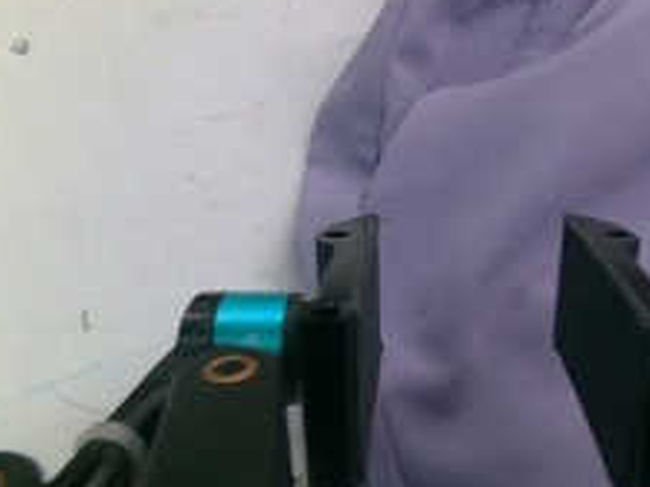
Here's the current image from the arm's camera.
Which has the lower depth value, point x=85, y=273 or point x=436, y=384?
Of point x=85, y=273 and point x=436, y=384, the one in front from the camera's view is point x=436, y=384.
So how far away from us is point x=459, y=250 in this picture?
The picture puts point x=459, y=250 at a depth of 13 cm.
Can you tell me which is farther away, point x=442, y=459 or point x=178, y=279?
Between point x=442, y=459 and point x=178, y=279, the more distant from the lens is point x=178, y=279.
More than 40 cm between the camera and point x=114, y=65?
no
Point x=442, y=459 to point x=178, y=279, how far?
The estimated distance from point x=178, y=279 to point x=442, y=459 is 7 cm.
